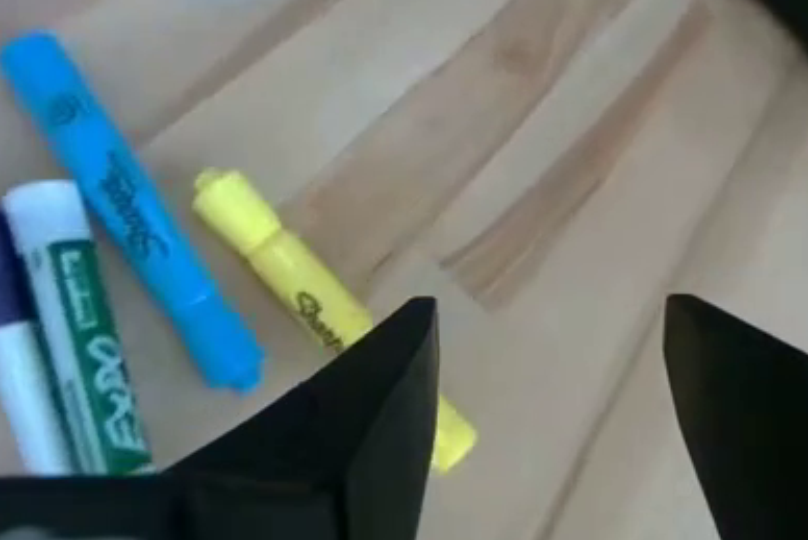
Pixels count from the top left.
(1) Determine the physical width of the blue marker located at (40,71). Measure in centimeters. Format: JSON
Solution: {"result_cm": 1.6}
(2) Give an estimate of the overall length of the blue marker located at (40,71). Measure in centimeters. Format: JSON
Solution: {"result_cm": 11.9}
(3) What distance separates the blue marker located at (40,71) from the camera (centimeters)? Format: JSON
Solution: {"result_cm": 19.1}
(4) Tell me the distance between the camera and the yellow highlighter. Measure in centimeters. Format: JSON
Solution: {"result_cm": 21.0}
